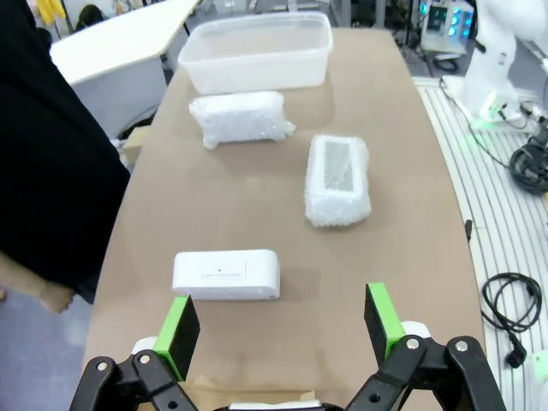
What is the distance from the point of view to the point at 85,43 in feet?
3.584

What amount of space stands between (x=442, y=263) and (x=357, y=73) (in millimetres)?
478

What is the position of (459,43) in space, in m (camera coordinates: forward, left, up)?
(2.198, -1.650, 1.522)

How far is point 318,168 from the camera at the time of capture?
448mm

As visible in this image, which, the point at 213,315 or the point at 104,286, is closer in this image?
the point at 213,315

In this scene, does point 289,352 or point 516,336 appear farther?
point 516,336

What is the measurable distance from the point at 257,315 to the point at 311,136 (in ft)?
1.111

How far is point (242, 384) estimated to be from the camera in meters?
0.360

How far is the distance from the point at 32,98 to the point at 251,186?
43.7cm

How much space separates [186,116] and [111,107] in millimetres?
2133

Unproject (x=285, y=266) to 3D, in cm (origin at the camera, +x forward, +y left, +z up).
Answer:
(44.4, -1.1, -8.1)

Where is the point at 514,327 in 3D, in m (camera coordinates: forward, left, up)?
(0.443, -0.453, -0.224)

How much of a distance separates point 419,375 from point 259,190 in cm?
44.7

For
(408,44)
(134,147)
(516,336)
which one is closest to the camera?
(516,336)

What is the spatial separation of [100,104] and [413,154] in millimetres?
2693

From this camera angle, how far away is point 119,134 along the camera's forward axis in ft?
6.592

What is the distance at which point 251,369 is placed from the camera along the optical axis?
0.371 m

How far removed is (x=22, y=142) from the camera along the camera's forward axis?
0.394 metres

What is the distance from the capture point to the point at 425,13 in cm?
200.2

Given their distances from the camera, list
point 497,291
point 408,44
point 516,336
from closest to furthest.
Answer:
point 516,336 < point 497,291 < point 408,44

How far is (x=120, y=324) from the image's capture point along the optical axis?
1.365 feet

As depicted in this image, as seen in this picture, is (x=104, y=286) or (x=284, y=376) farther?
(x=104, y=286)

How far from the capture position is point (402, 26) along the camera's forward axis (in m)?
2.119
